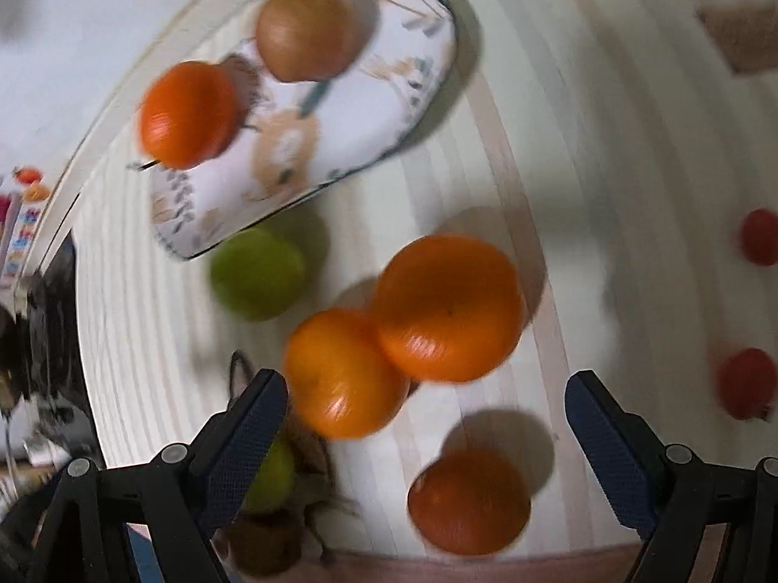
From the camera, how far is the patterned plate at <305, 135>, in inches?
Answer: The camera is 8.5 inches from the patterned plate at <305, 135>.
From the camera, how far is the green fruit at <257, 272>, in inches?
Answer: The camera is 7.0 inches from the green fruit at <257, 272>.
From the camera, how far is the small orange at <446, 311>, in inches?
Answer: The camera is 5.2 inches from the small orange at <446, 311>.
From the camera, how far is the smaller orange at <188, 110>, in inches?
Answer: The camera is 7.7 inches from the smaller orange at <188, 110>.
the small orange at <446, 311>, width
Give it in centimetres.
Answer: I'd estimate 5.8 centimetres.
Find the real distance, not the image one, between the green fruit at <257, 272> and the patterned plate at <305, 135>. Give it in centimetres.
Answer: My estimate is 9.2 centimetres.
